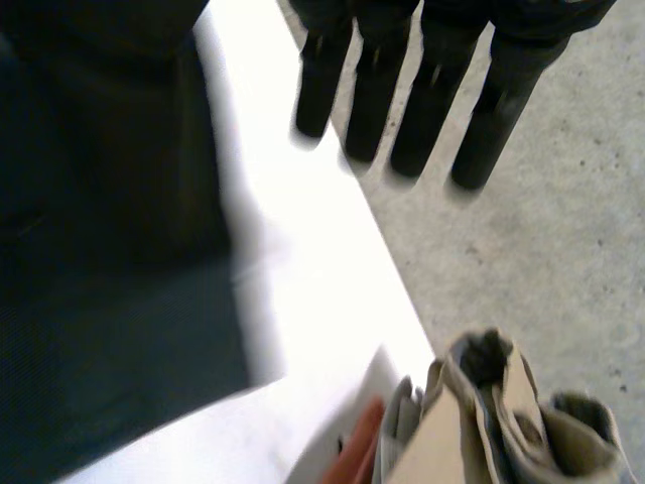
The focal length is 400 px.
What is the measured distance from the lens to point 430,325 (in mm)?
580

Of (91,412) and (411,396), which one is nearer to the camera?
(91,412)

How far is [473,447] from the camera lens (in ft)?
0.656

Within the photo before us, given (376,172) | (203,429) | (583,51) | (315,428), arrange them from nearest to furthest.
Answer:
1. (203,429)
2. (315,428)
3. (583,51)
4. (376,172)

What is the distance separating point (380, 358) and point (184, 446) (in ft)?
0.845

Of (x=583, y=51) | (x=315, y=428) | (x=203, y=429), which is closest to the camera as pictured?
(x=203, y=429)

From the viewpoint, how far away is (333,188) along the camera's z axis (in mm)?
470

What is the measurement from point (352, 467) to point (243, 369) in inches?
4.09

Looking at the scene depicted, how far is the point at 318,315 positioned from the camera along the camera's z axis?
1.064ft

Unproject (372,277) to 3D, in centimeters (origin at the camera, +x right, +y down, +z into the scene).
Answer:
(6.3, 4.6, 47.2)

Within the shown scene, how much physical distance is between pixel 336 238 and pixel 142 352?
0.267 metres

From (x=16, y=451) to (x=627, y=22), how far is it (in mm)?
609

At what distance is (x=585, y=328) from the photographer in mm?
504

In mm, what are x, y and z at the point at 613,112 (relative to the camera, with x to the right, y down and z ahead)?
(336, -144, 449)

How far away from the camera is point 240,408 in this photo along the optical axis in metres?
0.213

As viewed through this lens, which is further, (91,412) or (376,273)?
(376,273)

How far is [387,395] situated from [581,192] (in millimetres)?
340

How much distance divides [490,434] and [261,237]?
189mm

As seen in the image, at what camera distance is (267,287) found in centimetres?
27.7

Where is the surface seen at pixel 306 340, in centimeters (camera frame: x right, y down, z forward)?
(-0.9, 7.5, 29.5)

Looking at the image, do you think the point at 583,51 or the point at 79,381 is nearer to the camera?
the point at 79,381

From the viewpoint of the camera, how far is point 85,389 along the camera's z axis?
15.0cm

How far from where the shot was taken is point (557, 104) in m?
0.467
